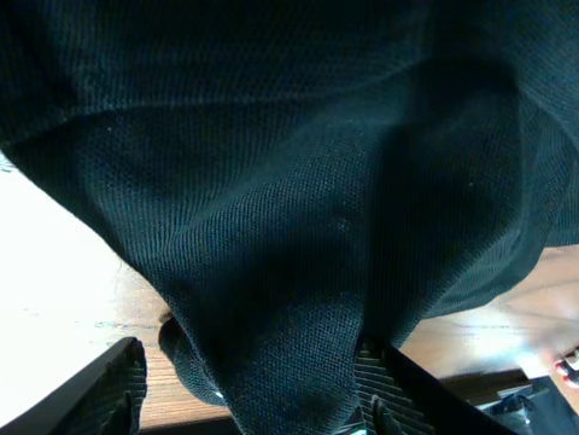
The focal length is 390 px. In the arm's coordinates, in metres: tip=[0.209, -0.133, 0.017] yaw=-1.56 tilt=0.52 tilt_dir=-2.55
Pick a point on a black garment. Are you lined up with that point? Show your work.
Black garment: at (309, 151)
Going straight down, the gripper lands at: (233, 309)
Error right in the image ≈ 0.022 m
Error up in the image ≈ 0.037 m
Image right, in the arm's axes = (cos(yaw), sin(yaw)) = (cos(-1.56), sin(-1.56)) = (0.011, -1.000)
Image up, in the arm's axes = (-sin(yaw), cos(yaw)) = (1.000, 0.011)
Move = error right × image right + error up × image up = 0.022 × (0.011, -1.000) + 0.037 × (1.000, 0.011) = (0.037, -0.022) m
Target = tip + move = (0.209, -0.133) + (0.037, -0.022) = (0.246, -0.155) m
Distance to move = √(0.037² + (-0.022)²) = 0.043 m
Lined up (within 0.02 m)? 0.043 ≥ 0.02, so no
